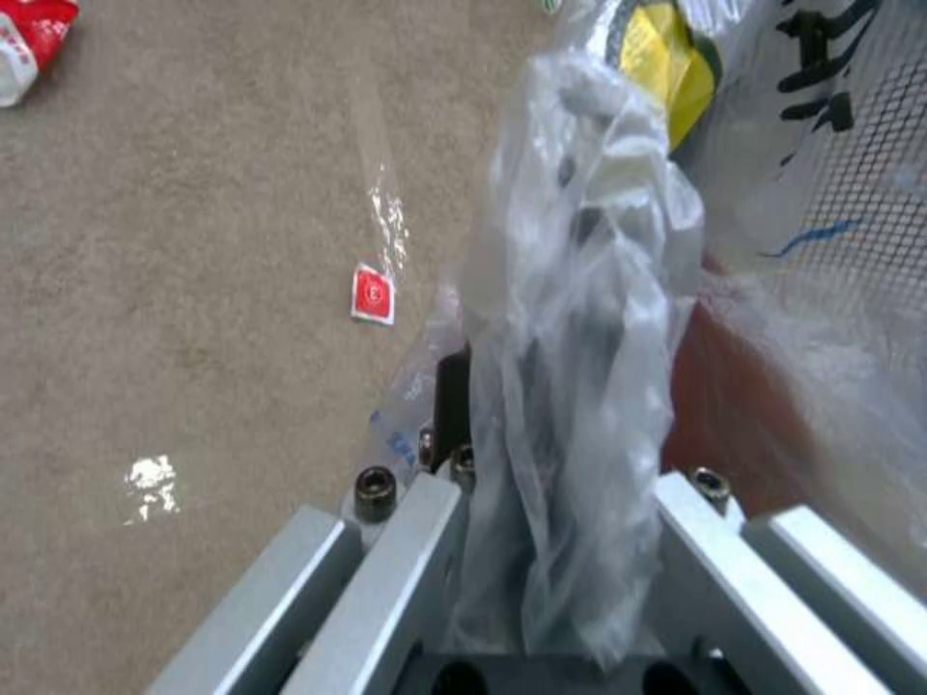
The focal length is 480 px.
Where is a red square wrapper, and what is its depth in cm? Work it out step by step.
Position in the image: (372, 292)
Edges: (353, 292), (394, 296)
Apparent span = sqrt((394 - 353)^2 + (296 - 292)^2) = 41 px
True span: about 4.6 cm
Distance from the camera = focal length * true span / apparent span = 480 * 4.6 / 41 = 53.9 cm
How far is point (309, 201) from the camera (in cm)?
54.5
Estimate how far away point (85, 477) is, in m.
0.388
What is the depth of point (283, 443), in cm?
44.7
